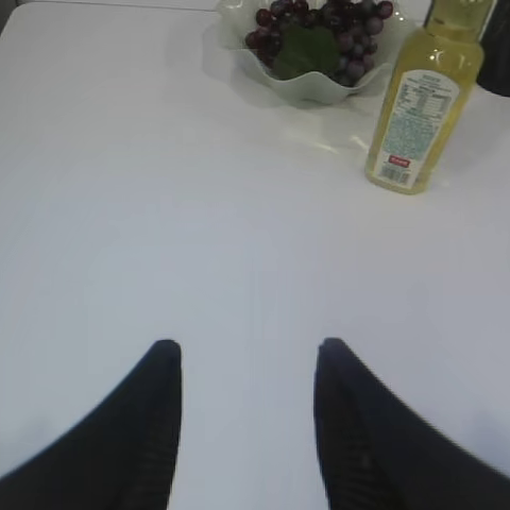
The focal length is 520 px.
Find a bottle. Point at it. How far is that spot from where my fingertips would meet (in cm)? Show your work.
Where the fingertips would meet: at (248, 374), depth ≈ 12.0 cm
Bottle: at (425, 98), depth ≈ 40.8 cm
Forward = object depth - fingertip depth = 40.8 - 12.0 = 28.8 cm
Right of the fingertips ≈ 14.2 cm
Down from the fingertips ≈ -14.0 cm
Distance = √(forward² + right² + down²) = √(28.8² + 14.2² + (-14.0)²) = 35.0 cm
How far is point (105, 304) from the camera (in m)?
0.401
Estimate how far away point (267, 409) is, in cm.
35.5
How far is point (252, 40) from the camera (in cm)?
55.1
